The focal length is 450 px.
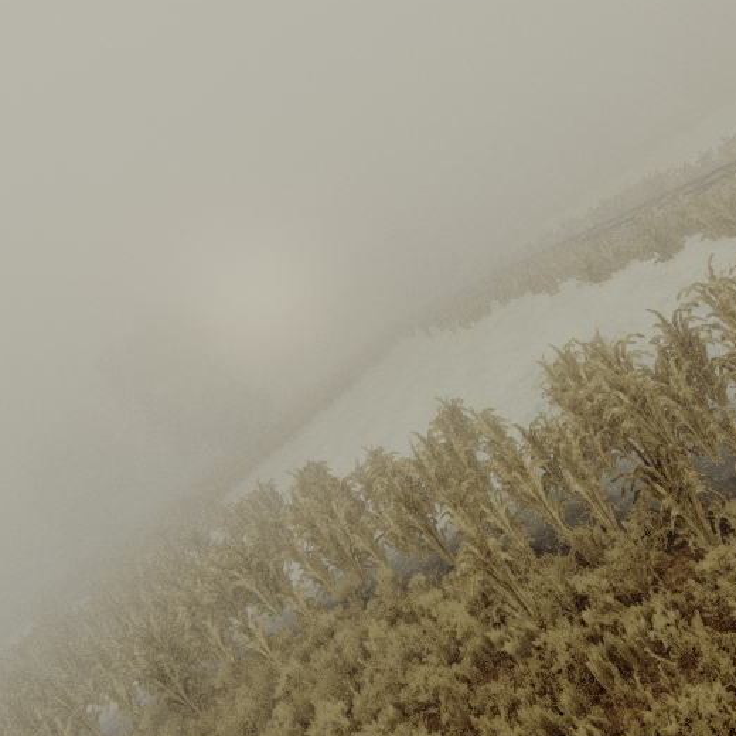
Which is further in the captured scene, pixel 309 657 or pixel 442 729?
pixel 309 657

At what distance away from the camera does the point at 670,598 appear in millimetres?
4753

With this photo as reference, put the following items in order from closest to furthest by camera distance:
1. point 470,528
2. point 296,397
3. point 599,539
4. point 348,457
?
point 599,539
point 470,528
point 348,457
point 296,397

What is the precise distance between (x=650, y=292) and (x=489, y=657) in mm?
12962

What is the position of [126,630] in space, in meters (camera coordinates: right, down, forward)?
(-7.55, 8.28, 14.83)

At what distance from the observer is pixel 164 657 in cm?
1027

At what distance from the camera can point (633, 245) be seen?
1613cm

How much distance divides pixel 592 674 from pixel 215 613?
927 centimetres

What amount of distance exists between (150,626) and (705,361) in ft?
48.6

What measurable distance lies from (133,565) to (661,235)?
2678 cm

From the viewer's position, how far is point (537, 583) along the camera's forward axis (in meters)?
5.91

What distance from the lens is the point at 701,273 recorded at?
41.8 ft

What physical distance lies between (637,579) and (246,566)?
8.95m

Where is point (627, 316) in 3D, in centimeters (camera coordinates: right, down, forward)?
(816, -161, 1371)

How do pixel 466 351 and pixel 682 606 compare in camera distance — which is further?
pixel 466 351

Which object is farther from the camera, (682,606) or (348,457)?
(348,457)

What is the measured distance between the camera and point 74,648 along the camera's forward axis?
15.7 metres

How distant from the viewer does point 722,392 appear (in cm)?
701

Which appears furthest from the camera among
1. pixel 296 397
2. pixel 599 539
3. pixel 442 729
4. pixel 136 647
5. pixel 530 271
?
pixel 296 397

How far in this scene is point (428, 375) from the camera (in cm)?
2583
